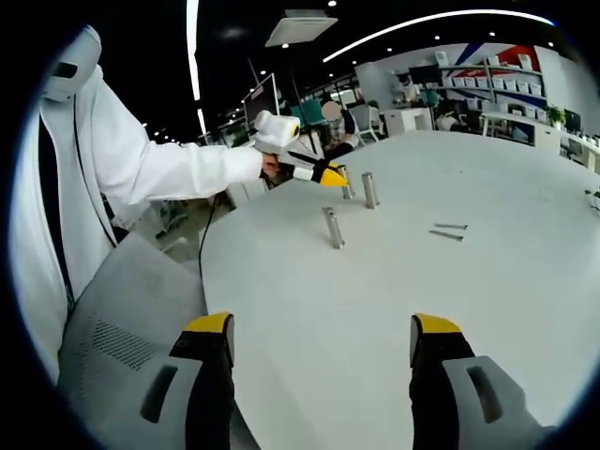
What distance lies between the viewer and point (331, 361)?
0.497ft

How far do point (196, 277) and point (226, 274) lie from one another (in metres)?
0.074

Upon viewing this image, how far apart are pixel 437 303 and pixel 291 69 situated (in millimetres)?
2129

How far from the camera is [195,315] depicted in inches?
9.94

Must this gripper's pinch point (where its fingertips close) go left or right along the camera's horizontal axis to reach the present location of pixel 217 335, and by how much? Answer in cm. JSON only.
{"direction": "left", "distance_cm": 4.7}

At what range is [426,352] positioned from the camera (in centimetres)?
6.4

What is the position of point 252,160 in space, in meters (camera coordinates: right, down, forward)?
(-0.105, -0.123, 0.330)

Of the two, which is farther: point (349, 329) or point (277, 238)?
point (277, 238)

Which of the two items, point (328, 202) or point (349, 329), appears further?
point (328, 202)

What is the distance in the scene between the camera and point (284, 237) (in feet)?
1.189

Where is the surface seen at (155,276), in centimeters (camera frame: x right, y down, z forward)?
(-25.2, 7.4, 24.1)

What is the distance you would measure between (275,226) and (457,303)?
0.355m

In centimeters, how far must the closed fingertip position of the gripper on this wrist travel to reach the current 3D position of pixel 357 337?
6.9

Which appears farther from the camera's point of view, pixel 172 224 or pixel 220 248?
pixel 172 224

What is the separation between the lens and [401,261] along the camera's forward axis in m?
0.227

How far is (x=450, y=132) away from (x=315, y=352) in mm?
1094

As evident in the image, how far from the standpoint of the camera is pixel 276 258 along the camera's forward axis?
0.315m

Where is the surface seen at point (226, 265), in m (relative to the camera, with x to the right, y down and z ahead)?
(-0.159, 0.067, 0.343)

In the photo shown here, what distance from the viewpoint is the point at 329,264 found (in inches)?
10.45

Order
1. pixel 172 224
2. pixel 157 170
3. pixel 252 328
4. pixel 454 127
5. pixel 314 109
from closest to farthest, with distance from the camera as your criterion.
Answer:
1. pixel 252 328
2. pixel 157 170
3. pixel 314 109
4. pixel 454 127
5. pixel 172 224

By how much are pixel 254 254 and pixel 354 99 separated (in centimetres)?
587.2

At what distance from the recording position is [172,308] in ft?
0.746

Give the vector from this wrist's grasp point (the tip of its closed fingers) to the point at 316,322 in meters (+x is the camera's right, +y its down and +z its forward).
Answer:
(0.001, 0.036, 0.069)

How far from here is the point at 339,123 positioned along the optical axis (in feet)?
7.401

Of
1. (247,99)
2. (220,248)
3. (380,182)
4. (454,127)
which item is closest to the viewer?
(220,248)

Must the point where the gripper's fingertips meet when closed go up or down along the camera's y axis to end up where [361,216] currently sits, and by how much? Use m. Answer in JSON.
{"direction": "up", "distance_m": 0.086}

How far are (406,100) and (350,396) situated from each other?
4520 millimetres
